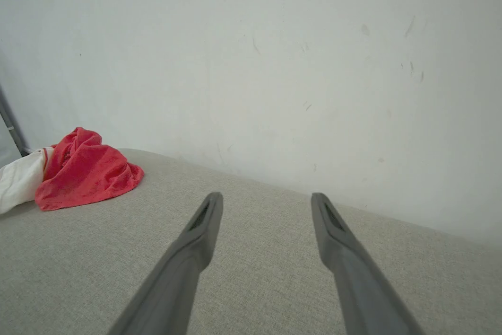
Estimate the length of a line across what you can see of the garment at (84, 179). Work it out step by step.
Real size ≈ 12.6 cm
Edge pixels: (62, 208), (110, 147)
Size in the image = √((110 - 62)² + (208 - 147)²) = 78 px
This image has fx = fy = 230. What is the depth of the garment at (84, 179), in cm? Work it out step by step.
Depth = focal length · real size / size in the image = 230 · 12.6 / 78 = 37.2 cm
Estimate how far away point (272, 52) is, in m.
0.449
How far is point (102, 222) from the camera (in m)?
0.311
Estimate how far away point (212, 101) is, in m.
0.568
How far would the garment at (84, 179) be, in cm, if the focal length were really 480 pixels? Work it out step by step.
Depth = focal length · real size / size in the image = 480 · 12.6 / 78 = 77.5 cm
